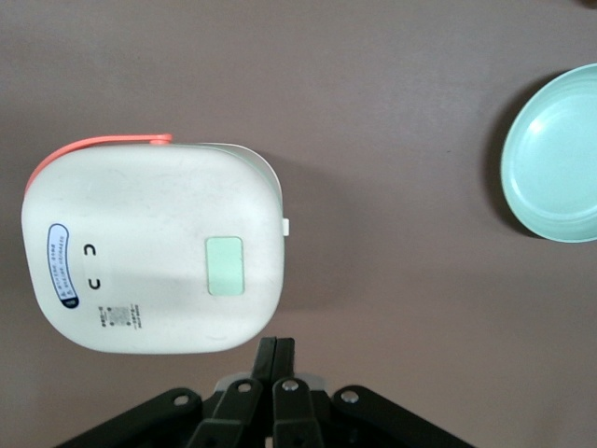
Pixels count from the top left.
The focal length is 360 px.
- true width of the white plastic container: 0.179 m
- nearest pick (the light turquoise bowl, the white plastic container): the white plastic container
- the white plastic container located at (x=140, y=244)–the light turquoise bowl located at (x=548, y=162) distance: 0.440 m
